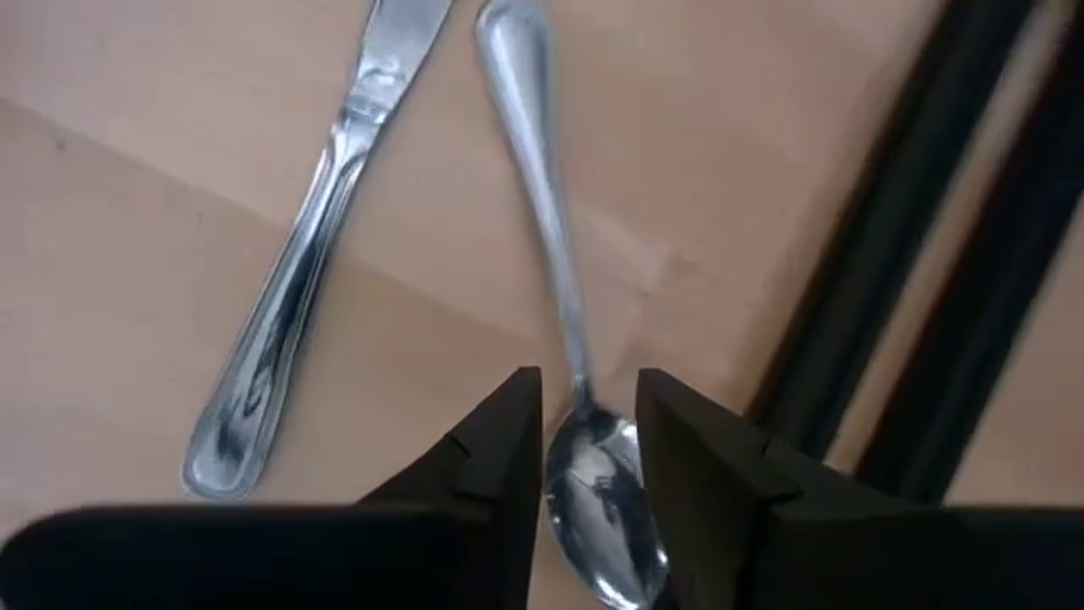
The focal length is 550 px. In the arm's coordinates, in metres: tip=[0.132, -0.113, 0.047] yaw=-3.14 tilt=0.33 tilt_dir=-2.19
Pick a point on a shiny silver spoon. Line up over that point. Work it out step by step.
Shiny silver spoon: pixel (597, 499)
Going straight down, the gripper lands at: (534, 348)
Offset right in the image ≈ 0.019 m
Offset up in the image ≈ -0.047 m
Image right, in the arm's axes = (cos(yaw), sin(yaw)) = (cos(-3.14), sin(-3.14)) = (-1.000, -0.002)
Image up, in the arm's axes = (-sin(yaw), cos(yaw)) = (0.002, -1.000)
Move = offset right × image right + offset up × image up = 0.019 × (-1.000, -0.002) + (-0.047) × (0.002, -1.000) = (-0.019, 0.047) m
Goal = tip + move = (0.132, -0.113) + (-0.019, 0.047) = (0.113, -0.066) m
Length of the move = √((-0.019)² + 0.047²) = 0.051 m
Lined up already (within 0.02 m)? 0.051 ≥ 0.02, so no
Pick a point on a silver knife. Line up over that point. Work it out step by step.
Silver knife: pixel (239, 417)
Going straight down, the gripper lands at: (534, 348)
Offset right in the image ≈ -0.083 m
Offset up in the image ≈ -0.015 m
Image right, in the arm's axes = (cos(yaw), sin(yaw)) = (cos(-3.14), sin(-3.14)) = (-1.000, -0.002)
Image up, in the arm's axes = (-sin(yaw), cos(yaw)) = (0.002, -1.000)
Move = offset right × image right + offset up × image up = -0.083 × (-1.000, -0.002) + (-0.015) × (0.002, -1.000) = (0.083, 0.015) m
Goal = tip + move = (0.132, -0.113) + (0.083, 0.015) = (0.215, -0.098) m
Length of the move = √(0.083² + 0.015²) = 0.084 m
Lined up already (within 0.02 m)? 0.084 ≥ 0.02, so no
